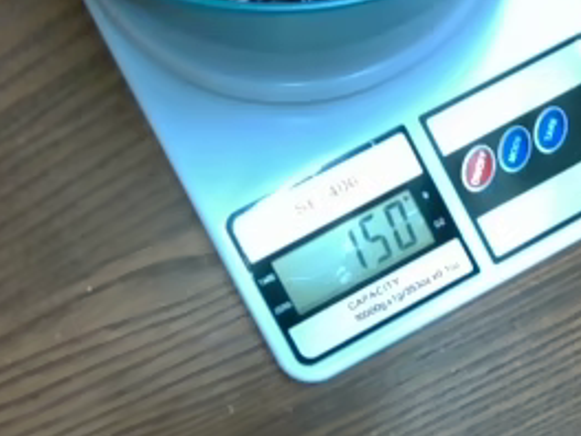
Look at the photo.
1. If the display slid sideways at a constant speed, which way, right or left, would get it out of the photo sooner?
Right
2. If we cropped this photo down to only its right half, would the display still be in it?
Yes
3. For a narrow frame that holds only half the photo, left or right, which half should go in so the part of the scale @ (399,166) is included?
Right
